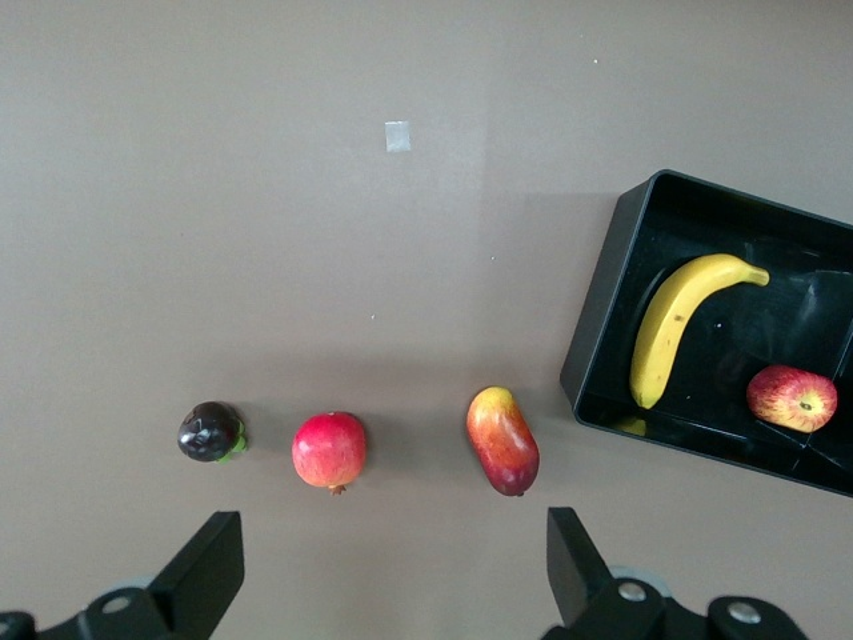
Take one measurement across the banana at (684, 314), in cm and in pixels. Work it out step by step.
True span ≈ 15.7 cm
Endpoints: (630, 373), (737, 258)
Span in pixels = √((737 − 630)² + (373 − 258)²) = 157 px
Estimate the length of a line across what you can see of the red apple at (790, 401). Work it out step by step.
True span ≈ 5.8 cm
Endpoints: (784, 425), (799, 370)
Span in pixels = √((799 − 784)² + (425 − 370)²) = 57 px
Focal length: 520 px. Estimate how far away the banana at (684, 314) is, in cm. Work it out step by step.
Depth = focal length × true span ÷ span in pixels = 520 × 15.7 ÷ 157 = 52.0 cm
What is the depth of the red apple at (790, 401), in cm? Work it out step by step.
Depth = focal length × true span ÷ span in pixels = 520 × 5.8 ÷ 57 = 52.9 cm
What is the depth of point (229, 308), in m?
0.558
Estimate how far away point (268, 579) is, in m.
0.615
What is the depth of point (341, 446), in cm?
51.8
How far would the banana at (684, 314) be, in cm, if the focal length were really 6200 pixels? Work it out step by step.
Depth = focal length × true span ÷ span in pixels = 6200 × 15.7 ÷ 157 = 620.0 cm
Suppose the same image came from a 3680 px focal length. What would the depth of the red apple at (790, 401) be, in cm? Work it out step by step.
Depth = focal length × true span ÷ span in pixels = 3680 × 5.8 ÷ 57 = 374.5 cm
